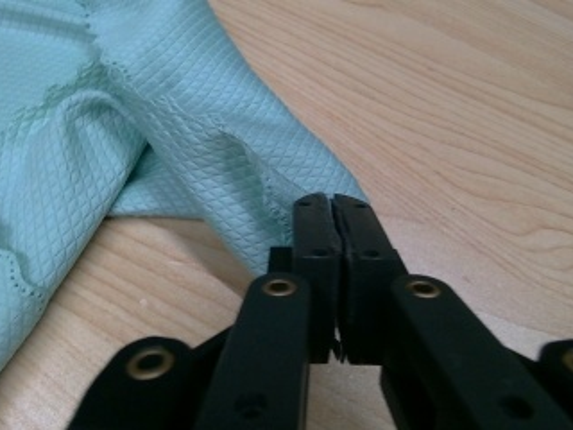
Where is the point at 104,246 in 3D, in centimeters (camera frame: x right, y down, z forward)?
(-5.6, 1.0, 12.1)

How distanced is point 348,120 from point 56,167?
0.328 ft

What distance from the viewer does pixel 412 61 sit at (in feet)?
0.553

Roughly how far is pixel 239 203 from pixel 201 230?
16 mm

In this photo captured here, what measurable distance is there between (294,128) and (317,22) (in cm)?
7.8

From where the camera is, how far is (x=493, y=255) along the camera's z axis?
13.1 cm

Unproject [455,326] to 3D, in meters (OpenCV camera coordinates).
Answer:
(0.027, 0.018, 0.060)

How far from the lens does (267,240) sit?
0.102 m

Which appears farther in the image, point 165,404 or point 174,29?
point 174,29

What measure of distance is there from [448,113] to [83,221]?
140mm

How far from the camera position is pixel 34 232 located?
10.0 cm

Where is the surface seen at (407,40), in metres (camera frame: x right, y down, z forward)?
(0.055, -0.079, 0.175)

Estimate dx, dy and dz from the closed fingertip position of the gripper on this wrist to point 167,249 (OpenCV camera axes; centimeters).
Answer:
(-4.9, 0.4, 1.0)

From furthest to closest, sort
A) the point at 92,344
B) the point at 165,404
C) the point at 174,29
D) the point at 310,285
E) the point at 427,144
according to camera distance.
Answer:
1. the point at 427,144
2. the point at 174,29
3. the point at 92,344
4. the point at 310,285
5. the point at 165,404

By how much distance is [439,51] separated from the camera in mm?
173

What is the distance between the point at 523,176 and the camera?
146 millimetres

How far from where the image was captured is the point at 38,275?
0.109 meters

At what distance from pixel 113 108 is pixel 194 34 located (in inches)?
1.47

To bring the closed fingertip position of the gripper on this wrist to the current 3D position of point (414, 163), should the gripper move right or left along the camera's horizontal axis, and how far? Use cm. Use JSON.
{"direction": "right", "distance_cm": 3.6}

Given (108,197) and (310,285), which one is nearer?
(310,285)

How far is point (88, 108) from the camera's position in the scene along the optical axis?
0.392 ft

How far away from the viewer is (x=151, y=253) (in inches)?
4.79

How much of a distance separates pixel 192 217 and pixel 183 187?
1.0 cm

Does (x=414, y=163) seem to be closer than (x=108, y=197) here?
No

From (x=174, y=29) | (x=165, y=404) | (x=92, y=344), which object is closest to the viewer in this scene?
(x=165, y=404)

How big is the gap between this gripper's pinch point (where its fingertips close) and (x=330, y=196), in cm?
1.2

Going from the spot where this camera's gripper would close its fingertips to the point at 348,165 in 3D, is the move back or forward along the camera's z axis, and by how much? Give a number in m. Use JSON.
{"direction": "forward", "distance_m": 0.029}
